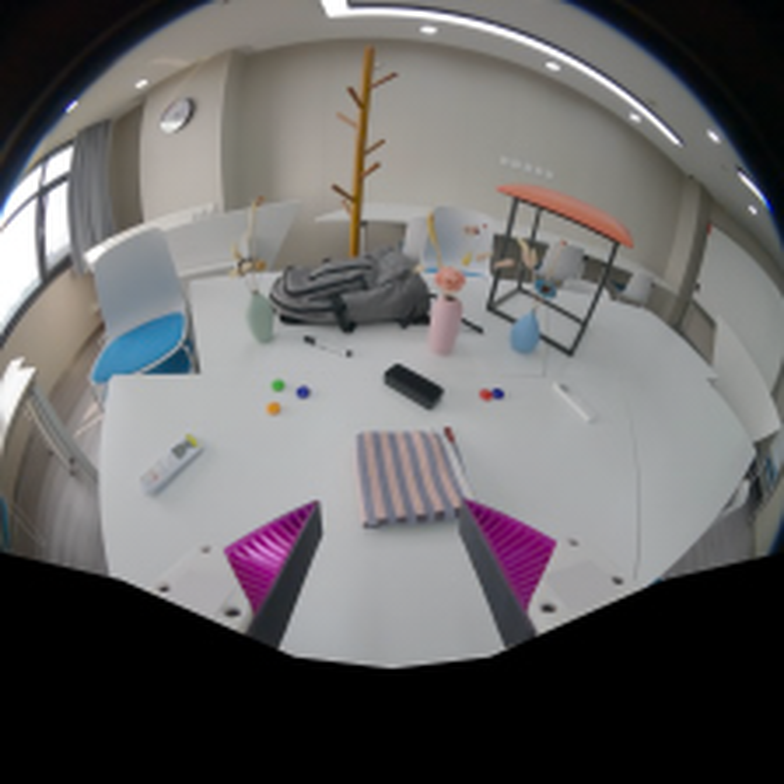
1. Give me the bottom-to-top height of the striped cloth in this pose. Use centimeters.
2.9
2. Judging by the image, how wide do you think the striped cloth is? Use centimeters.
16.8
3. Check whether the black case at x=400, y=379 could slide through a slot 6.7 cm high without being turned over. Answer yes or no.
Yes
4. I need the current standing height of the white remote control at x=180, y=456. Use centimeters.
2.6
